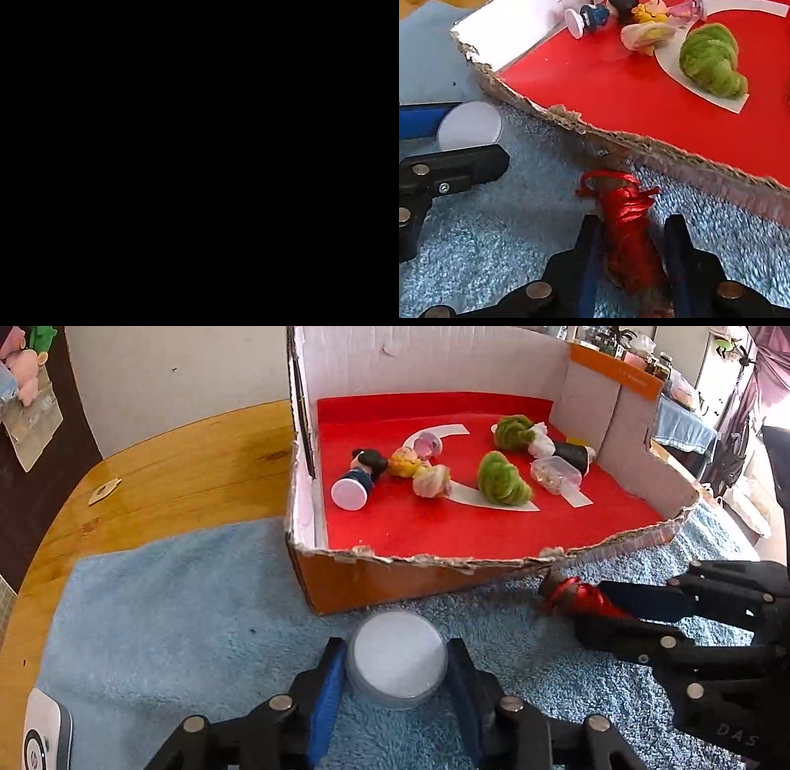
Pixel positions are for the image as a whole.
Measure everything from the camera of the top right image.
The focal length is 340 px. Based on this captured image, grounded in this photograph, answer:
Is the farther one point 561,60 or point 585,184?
point 561,60

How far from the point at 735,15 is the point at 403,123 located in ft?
0.737

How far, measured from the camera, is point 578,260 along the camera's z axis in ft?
0.319

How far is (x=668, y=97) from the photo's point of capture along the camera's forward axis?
0.543 feet

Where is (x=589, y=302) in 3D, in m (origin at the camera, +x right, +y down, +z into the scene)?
(-0.002, 0.040, 0.089)

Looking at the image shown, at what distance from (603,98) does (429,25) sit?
234 mm

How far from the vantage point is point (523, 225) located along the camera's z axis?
14.2cm

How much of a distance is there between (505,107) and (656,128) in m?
0.089

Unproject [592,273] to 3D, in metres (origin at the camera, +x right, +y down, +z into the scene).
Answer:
(-0.001, 0.035, 0.099)

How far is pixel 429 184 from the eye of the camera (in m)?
0.123

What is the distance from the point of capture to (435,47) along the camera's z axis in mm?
257

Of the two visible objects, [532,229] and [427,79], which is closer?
[532,229]

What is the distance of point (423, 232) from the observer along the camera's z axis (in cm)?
14.8

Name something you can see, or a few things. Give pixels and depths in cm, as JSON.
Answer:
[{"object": "container", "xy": [471, 125], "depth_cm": 16.4}]

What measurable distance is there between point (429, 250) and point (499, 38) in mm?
129

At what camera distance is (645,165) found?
0.144 m

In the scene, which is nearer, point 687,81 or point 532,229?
point 532,229

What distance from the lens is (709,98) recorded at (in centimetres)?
15.9
